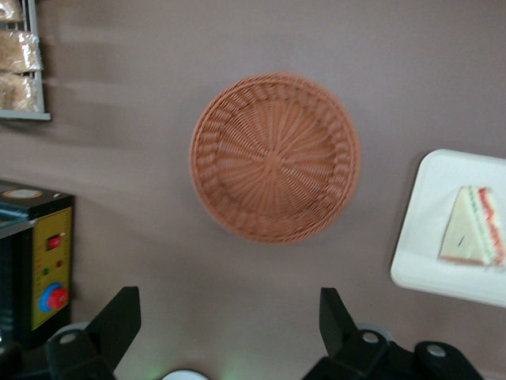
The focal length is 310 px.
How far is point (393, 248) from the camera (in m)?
0.588
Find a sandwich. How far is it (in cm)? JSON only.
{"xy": [472, 237], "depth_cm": 56.4}
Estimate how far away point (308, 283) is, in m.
0.624
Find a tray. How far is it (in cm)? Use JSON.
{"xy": [424, 253], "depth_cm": 58.1}
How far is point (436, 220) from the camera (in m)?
0.566
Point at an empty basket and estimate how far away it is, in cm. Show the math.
Position in the image: (274, 157)
Endpoints: (190, 158), (360, 158)
Span in the image = 360 - 190 = 170 px
True span ≈ 29.1 cm
Distance from the camera = focal length * true span / span in the image = 310 * 29.1 / 170 = 53.1 cm
